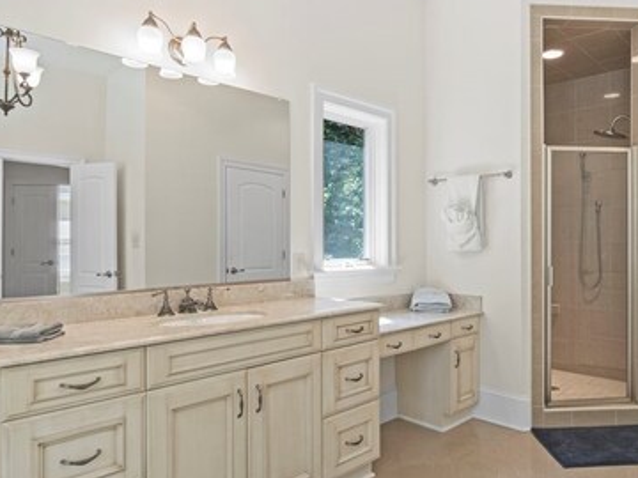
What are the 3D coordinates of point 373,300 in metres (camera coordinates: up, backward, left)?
(-0.42, -3.34, -0.39)

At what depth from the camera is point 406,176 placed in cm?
357

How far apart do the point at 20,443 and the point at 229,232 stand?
1.31m

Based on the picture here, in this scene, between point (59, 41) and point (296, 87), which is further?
point (296, 87)

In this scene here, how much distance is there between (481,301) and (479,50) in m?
1.80

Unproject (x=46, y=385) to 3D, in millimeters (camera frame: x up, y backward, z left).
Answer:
(-441, -1651, 798)

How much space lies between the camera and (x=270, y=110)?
2847 mm

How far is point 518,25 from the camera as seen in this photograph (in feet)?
10.1

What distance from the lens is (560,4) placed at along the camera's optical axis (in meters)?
3.05

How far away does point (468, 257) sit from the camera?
11.1 ft

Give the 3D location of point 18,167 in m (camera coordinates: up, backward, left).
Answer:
(0.28, -2.16, 1.15)

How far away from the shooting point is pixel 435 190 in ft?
11.8

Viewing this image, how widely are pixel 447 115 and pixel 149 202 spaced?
7.15ft

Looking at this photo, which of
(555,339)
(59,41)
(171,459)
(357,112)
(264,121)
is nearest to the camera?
(171,459)

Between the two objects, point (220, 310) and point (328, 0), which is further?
point (328, 0)

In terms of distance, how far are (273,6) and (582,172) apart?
8.30ft

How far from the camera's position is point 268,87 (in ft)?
9.33

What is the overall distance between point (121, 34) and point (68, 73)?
11.8 inches

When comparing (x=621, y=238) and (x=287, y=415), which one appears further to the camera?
(x=621, y=238)

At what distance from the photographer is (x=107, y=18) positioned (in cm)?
232

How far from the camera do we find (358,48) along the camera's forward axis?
3.29 metres

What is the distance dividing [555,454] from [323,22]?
301 centimetres

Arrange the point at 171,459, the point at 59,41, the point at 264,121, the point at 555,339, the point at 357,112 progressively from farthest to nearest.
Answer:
the point at 555,339, the point at 357,112, the point at 264,121, the point at 59,41, the point at 171,459
